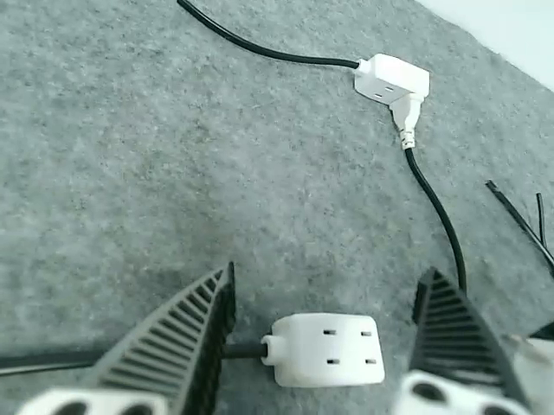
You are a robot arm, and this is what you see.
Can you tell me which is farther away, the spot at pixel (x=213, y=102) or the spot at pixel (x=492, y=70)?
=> the spot at pixel (x=492, y=70)
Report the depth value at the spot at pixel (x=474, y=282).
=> 26.9 cm
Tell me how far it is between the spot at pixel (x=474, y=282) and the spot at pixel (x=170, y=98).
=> 22.9 cm
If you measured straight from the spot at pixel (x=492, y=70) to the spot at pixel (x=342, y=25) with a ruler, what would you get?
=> 22.6 cm
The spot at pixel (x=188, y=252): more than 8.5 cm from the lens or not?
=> yes
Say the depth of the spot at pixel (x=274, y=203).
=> 21.0 cm
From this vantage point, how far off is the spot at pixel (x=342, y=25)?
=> 31.9 cm
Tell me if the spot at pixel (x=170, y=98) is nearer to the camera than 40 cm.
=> yes
